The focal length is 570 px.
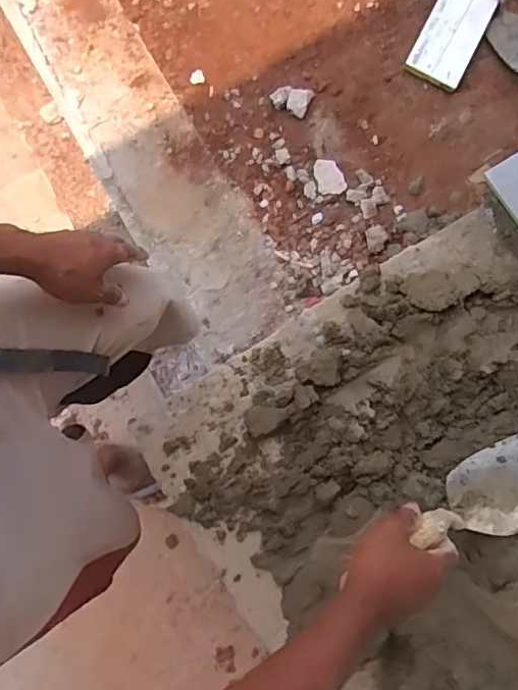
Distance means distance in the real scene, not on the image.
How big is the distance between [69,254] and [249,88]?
2.742 ft

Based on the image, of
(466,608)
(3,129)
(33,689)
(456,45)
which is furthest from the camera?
(3,129)

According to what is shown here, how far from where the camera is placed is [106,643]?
1.328 meters

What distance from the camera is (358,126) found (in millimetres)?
1193

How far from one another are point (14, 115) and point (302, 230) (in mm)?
998

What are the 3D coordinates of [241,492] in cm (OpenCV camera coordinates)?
(-2.1, 18.3, 73.8)

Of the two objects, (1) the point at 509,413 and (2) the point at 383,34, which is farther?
(2) the point at 383,34

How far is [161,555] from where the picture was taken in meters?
1.324

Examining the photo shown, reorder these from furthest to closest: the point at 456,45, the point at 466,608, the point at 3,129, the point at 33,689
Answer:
the point at 3,129
the point at 33,689
the point at 456,45
the point at 466,608

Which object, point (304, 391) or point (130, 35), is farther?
point (130, 35)

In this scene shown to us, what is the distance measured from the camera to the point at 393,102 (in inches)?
47.05

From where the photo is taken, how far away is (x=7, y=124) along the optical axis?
1594 millimetres

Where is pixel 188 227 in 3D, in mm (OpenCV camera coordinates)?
(-145, -245, 1177)

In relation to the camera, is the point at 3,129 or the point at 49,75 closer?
the point at 49,75

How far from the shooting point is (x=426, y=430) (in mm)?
736

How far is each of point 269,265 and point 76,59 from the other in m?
0.609

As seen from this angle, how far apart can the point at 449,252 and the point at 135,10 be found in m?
0.966

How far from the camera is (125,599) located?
133.1cm

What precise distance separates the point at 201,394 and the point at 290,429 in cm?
12.6

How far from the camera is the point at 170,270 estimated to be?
3.844 ft

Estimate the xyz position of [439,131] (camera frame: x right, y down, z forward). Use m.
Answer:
(0.393, -0.464, 1.183)

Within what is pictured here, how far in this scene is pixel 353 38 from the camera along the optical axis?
3.925 feet

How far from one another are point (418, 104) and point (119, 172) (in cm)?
65.9
